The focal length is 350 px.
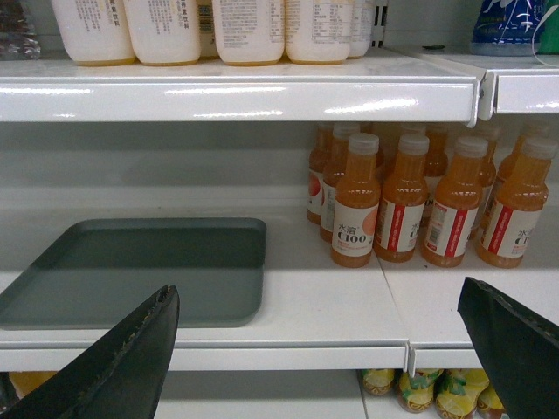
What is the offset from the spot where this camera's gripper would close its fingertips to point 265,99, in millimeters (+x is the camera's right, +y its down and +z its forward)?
(-25, -113, 168)

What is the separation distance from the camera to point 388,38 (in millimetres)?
569

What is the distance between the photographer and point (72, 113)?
0.261 m

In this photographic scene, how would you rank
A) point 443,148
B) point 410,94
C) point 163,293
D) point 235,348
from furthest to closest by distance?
point 443,148, point 235,348, point 410,94, point 163,293

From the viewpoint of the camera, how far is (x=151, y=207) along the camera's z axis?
0.687 metres

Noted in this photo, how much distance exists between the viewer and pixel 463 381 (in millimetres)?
573

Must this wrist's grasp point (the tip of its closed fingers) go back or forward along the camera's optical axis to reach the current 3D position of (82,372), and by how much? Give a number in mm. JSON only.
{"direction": "back", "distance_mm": 35}

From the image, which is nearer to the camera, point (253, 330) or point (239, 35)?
point (239, 35)

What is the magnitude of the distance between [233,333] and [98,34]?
1.116 ft

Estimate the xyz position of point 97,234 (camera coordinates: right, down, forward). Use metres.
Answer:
(-0.332, 0.032, 0.609)

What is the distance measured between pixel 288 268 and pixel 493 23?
0.403 meters

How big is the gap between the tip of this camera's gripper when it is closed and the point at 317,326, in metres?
0.348

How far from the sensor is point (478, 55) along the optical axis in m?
0.418

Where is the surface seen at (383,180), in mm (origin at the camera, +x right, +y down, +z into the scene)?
(143, -53, 514)

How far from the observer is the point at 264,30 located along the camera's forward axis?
1.004ft

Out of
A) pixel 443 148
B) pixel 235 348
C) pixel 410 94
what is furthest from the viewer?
pixel 443 148

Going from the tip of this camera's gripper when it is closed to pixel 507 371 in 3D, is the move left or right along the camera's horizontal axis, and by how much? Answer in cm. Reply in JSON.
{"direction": "right", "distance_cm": 4.3}

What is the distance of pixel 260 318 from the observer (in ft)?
1.439

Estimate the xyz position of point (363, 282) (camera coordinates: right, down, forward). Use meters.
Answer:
(0.110, 0.095, 0.499)

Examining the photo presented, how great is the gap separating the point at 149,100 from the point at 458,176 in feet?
1.325

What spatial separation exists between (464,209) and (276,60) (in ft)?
1.077

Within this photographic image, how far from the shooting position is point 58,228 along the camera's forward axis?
63.0 cm

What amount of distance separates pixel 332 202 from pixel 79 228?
44.7 centimetres

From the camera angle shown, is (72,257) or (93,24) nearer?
(93,24)

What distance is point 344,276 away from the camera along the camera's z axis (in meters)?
0.511

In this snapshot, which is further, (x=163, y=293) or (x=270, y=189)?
(x=270, y=189)

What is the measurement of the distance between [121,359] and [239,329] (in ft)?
1.216
